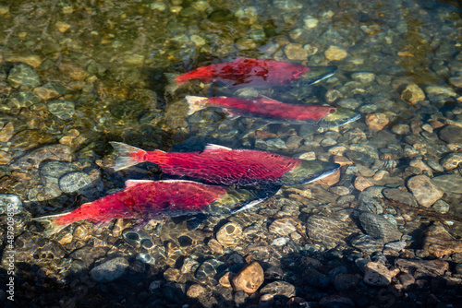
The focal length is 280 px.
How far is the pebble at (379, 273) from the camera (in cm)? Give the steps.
Edges: (363, 276), (391, 276)
True size ≈ 32.4 cm
Size in pixels = 391 - 363 = 28 px
Distance from the camera = focal length · true size / size in pixels = 280 · 32.4 / 28 = 324.0 cm
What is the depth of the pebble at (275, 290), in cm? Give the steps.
Edges: (260, 289), (295, 293)
True size ≈ 39.4 cm
Size in pixels = √((295 - 260)² + (293 - 289)²) = 35 px
Distance from the camera = focal length · true size / size in pixels = 280 · 39.4 / 35 = 315.2 cm
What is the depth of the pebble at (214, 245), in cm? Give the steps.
Edges: (210, 239), (221, 254)
True size ≈ 24.8 cm
Size in pixels = √((221 - 210)² + (254 - 239)²) = 19 px
Distance from the camera = focal length · true size / size in pixels = 280 · 24.8 / 19 = 365.5 cm
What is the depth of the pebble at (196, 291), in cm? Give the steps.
Edges: (186, 291), (204, 291)
True size ≈ 20.8 cm
Size in pixels = 204 - 186 = 18 px
Distance from the camera = focal length · true size / size in pixels = 280 · 20.8 / 18 = 323.6 cm
